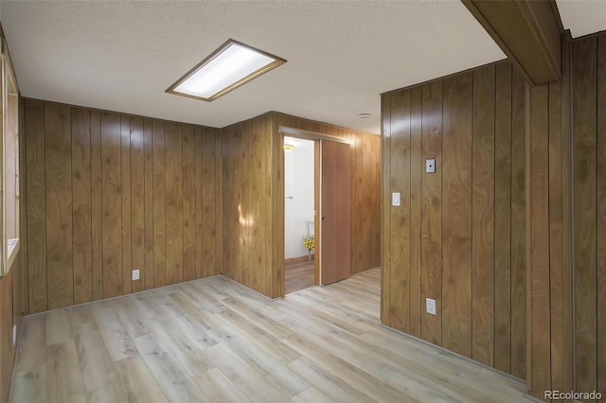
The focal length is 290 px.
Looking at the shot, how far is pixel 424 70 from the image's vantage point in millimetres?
2338

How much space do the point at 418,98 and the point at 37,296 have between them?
4.49m

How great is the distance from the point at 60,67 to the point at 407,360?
11.9 ft

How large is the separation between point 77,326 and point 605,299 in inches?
171

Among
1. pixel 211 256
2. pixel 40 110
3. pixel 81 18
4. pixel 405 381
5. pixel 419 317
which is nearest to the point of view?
pixel 81 18

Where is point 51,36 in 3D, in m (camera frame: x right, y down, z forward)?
(-1.56, -1.02, 1.80)

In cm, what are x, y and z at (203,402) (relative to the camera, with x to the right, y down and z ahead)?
(-65, 130, 188)

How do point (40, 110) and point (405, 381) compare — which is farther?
point (40, 110)

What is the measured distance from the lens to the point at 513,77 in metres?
2.13

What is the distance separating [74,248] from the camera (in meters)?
3.42

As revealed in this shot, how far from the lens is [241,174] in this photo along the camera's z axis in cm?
418

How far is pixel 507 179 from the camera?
217cm

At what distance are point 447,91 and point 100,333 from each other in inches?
152

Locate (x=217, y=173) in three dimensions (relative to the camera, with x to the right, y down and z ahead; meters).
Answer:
(-1.37, -0.45, 4.63)

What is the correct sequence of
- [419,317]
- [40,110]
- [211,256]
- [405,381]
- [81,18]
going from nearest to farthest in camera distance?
[81,18], [405,381], [419,317], [40,110], [211,256]

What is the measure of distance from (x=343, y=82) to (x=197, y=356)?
2.65m

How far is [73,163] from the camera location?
340cm

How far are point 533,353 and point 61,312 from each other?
14.5 ft

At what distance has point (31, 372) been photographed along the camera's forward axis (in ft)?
7.10

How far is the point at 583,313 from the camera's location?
1883 mm

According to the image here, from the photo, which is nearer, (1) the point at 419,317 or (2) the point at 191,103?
(1) the point at 419,317

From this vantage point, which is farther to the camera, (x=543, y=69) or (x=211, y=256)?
(x=211, y=256)

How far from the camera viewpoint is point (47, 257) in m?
3.26
